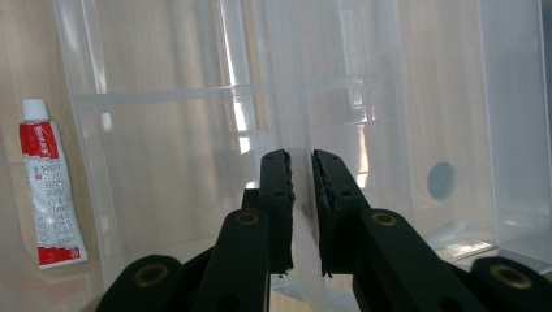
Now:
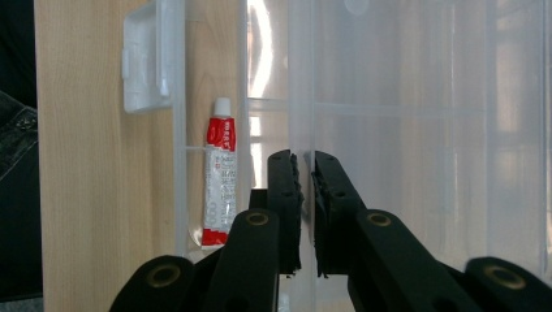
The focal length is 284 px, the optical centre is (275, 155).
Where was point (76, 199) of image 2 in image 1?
out of view
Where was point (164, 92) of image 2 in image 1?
out of view
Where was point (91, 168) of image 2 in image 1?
out of view
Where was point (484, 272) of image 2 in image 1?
on the gripper
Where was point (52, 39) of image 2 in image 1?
out of view
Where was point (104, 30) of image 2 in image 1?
out of view
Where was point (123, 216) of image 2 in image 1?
out of view
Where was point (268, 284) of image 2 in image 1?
on the gripper
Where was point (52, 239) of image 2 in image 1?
out of view
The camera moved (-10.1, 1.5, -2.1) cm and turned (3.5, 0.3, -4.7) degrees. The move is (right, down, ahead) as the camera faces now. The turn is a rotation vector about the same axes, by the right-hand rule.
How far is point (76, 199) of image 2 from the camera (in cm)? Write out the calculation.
Match in image 1: out of view, so can't triangulate
Depth by eye ≈ 22.7 cm
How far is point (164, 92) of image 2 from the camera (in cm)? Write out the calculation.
Match in image 1: out of view, so can't triangulate
Depth by eye ≈ 15.7 cm
